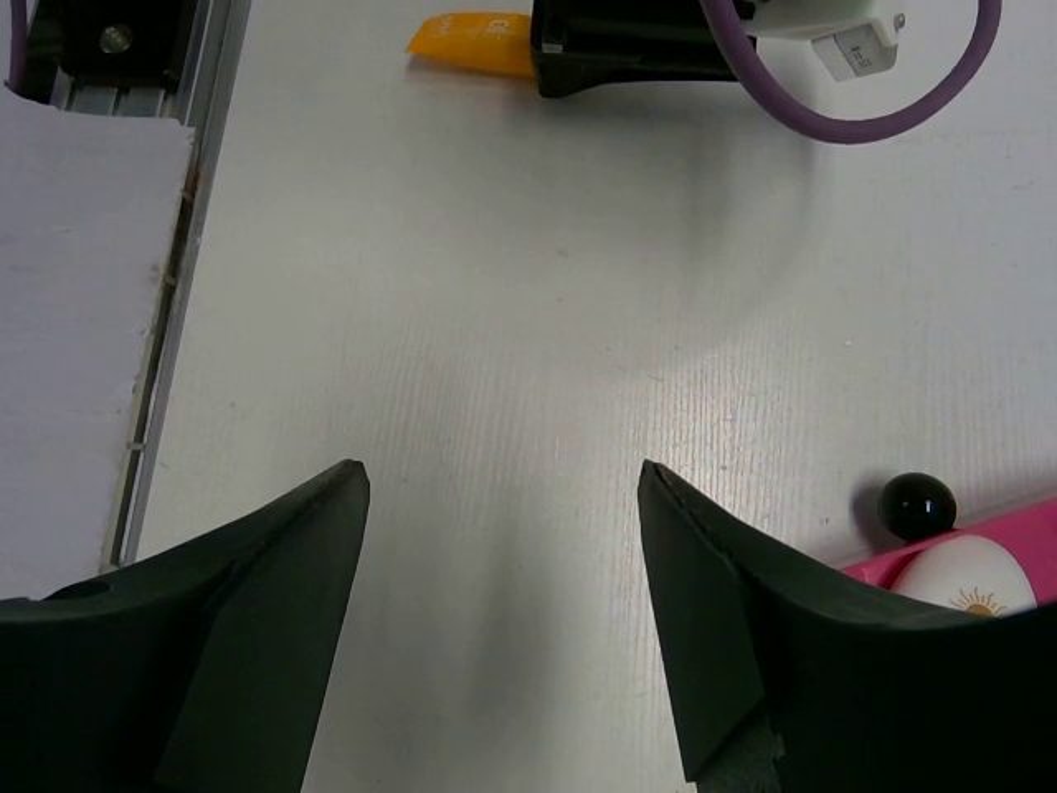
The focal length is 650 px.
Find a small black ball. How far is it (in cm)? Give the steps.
Location: (917, 501)
Endpoints: (905, 473), (927, 537)
Size in pixels = sqrt((927 - 905)**2 + (537 - 473)**2) = 68 px
Real size ~ 2.9 cm
Distance from the camera = focal length * real size / size in pixels = 650 * 2.9 / 68 = 27.7 cm
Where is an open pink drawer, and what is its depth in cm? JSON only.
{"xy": [1024, 537], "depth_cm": 29.3}
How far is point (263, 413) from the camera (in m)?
0.34
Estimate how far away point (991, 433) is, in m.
0.31
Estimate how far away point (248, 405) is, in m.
0.34
